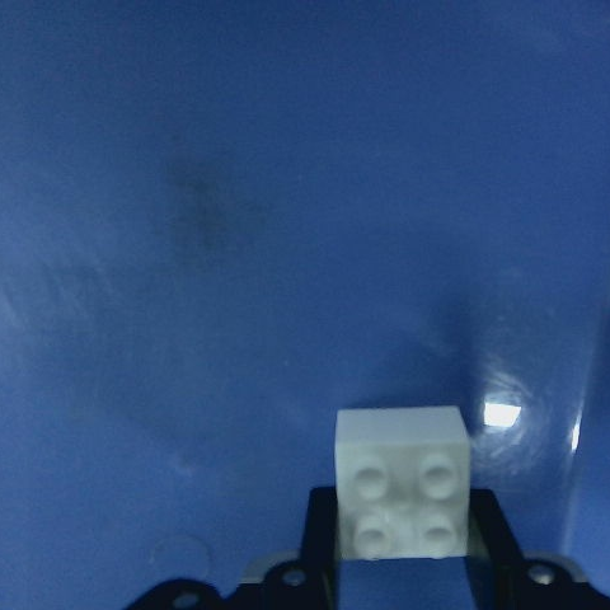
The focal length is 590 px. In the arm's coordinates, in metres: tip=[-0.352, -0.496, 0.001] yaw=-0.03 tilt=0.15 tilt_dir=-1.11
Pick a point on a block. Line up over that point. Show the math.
Block: pixel (402, 458)
Where the gripper would land: (407, 518)
Error right in the image ≈ -0.004 m
Error up in the image ≈ 0.027 m
Image right, in the arm's axes = (cos(yaw), sin(yaw)) = (cos(-0.03), sin(-0.03)) = (1.000, -0.030)
Image up, in the arm's axes = (-sin(yaw), cos(yaw)) = (0.030, 1.000)
Move = error right · image right + error up · image up = -0.004 · (1.000, -0.030) + 0.027 · (0.030, 1.000) = (-0.003, 0.027) m
Target = tip + move = (-0.352, -0.496) + (-0.003, 0.027) = (-0.355, -0.469) m
Distance to move = √((-0.003)² + 0.027²) = 0.027 m
Lined up before the move (within 0.02 m)? 0.027 ≥ 0.02, so no
